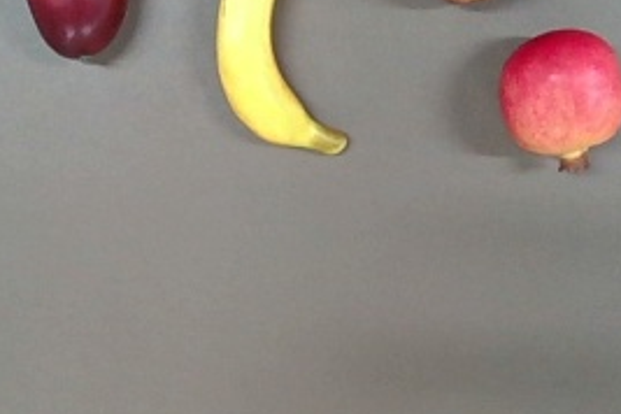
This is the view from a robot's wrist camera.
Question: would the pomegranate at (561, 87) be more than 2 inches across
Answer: yes

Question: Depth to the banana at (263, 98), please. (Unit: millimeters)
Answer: 580 millimeters, roughly.

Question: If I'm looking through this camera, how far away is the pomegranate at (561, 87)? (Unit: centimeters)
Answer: Its depth is about 53.2 centimeters.

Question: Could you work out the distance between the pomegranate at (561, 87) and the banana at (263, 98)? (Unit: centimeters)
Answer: Around 18.2 centimeters.

